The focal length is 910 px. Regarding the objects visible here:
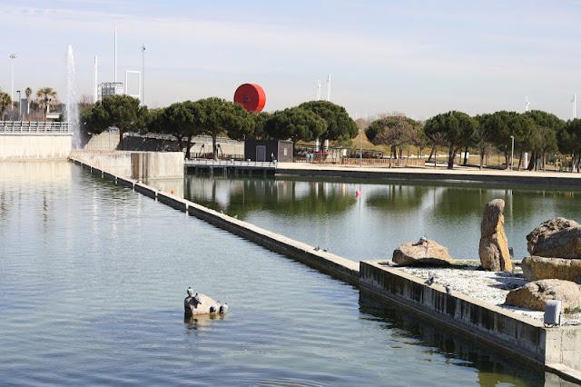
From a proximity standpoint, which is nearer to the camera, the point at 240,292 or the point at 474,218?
the point at 240,292

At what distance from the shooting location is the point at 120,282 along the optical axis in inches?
1133

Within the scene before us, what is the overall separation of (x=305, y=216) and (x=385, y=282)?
31.2 metres

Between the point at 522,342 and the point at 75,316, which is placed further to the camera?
the point at 75,316

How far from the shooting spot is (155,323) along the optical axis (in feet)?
75.2

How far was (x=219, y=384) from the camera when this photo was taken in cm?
1809

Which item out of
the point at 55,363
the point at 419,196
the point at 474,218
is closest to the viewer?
the point at 55,363

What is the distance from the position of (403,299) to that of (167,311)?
655 cm

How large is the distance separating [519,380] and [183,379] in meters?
7.00

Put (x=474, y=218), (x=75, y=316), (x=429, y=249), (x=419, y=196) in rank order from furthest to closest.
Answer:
1. (x=419, y=196)
2. (x=474, y=218)
3. (x=429, y=249)
4. (x=75, y=316)

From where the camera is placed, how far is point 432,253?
27688mm

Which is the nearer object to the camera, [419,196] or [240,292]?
[240,292]

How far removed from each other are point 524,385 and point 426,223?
3584cm

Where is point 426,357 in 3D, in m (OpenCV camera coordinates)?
(3.15, 3.80, 21.12)

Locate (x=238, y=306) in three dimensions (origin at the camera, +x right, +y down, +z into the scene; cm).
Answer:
(-145, 315, 2539)

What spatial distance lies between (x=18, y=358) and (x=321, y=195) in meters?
59.2

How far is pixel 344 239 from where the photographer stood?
45344 mm

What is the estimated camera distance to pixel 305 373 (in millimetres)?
19000

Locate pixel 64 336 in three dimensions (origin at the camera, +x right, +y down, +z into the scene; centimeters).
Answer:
(-533, 337, 2147)

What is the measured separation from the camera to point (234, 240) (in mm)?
40375

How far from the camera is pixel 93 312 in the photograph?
2417cm

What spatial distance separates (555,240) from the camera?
996 inches

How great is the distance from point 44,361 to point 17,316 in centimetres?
431
